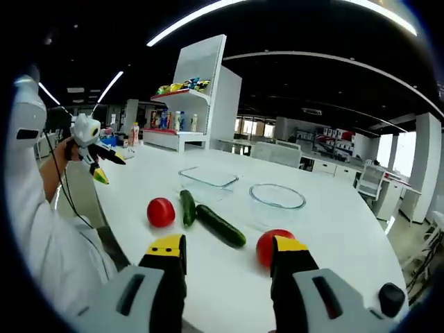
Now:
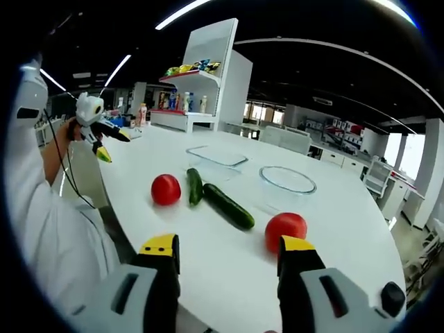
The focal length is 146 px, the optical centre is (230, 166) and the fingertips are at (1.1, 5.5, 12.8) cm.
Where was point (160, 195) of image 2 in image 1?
[156, 218]
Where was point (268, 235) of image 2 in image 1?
[259, 251]
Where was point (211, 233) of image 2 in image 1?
[205, 252]
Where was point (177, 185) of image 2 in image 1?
[171, 208]
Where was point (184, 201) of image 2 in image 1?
[179, 223]
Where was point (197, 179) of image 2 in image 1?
[190, 201]
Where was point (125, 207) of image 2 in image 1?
[123, 228]
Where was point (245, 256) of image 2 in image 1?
[238, 272]
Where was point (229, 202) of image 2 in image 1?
[221, 222]
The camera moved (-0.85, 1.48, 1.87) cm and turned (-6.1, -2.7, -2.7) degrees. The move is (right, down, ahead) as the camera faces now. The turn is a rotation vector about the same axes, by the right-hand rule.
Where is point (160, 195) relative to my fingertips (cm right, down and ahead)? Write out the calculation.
Same point in image 1: (156, 218)
Lens distortion: too large to triangulate
Depth by eye ≈ 26.5 cm
Right of the camera ≈ -14.0 cm
Down from the camera ≈ 6.0 cm
Offset = (right, down, depth) - fingertips = (-14.0, 6.0, 26.5) - (1.1, 5.5, 12.8) = (-15.1, 0.5, 13.7) cm
Between the fingers? no
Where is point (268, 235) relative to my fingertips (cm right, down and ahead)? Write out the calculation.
Same point in image 1: (259, 251)
Lens distortion: too large to triangulate
Depth by eye ≈ 21.1 cm
Right of the camera ≈ 6.1 cm
Down from the camera ≈ 11.2 cm
Offset = (right, down, depth) - fingertips = (6.1, 11.2, 21.1) - (1.1, 5.5, 12.8) = (5.0, 5.7, 8.3) cm
Between the fingers? no
